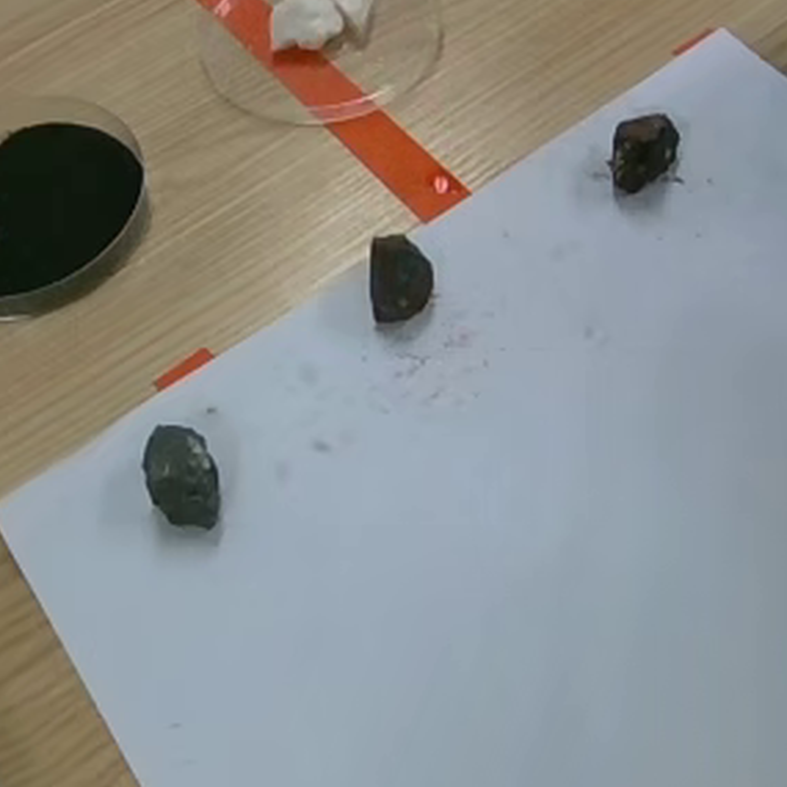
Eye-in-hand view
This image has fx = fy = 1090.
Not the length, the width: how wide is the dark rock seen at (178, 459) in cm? 1.9
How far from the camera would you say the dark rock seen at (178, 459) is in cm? 29.7
